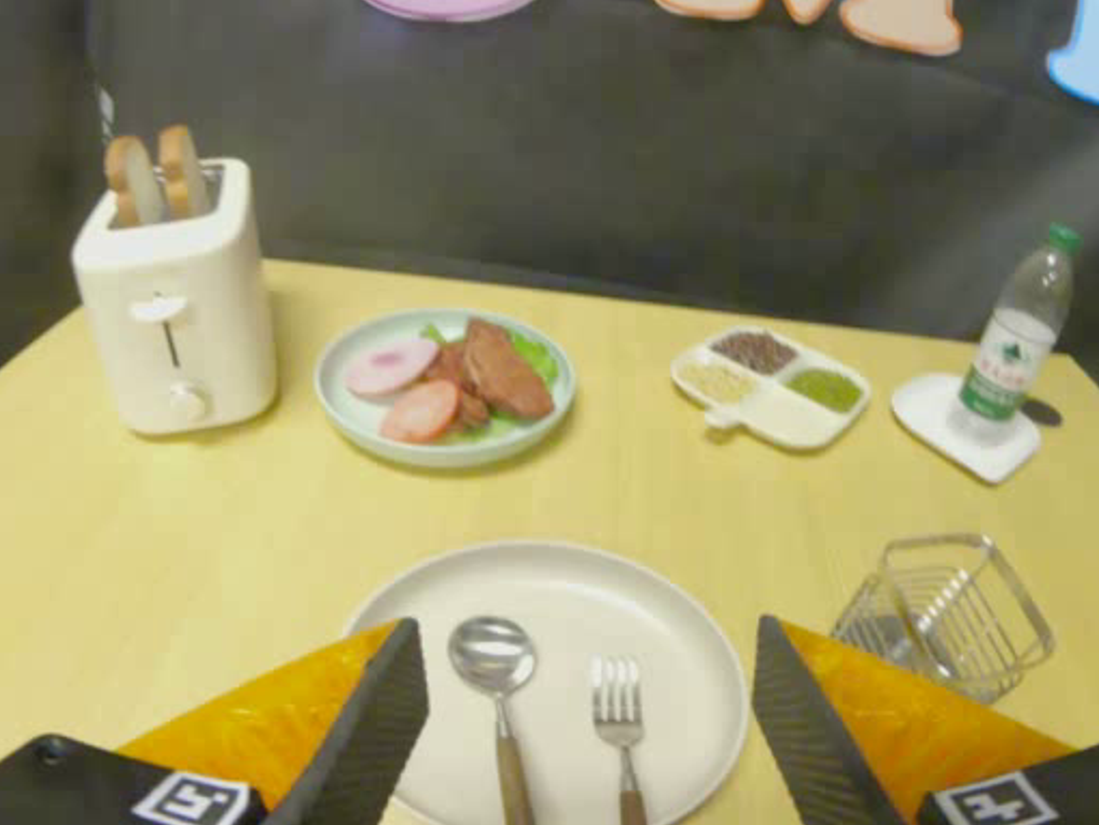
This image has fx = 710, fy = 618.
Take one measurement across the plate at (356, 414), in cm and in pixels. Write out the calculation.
Physical size ≈ 22.3 cm
Edge pixels: (315, 388), (576, 388)
Size in the image = 576 - 315 = 261 px
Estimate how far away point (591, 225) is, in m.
0.809
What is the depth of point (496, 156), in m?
0.767
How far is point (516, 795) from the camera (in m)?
0.257
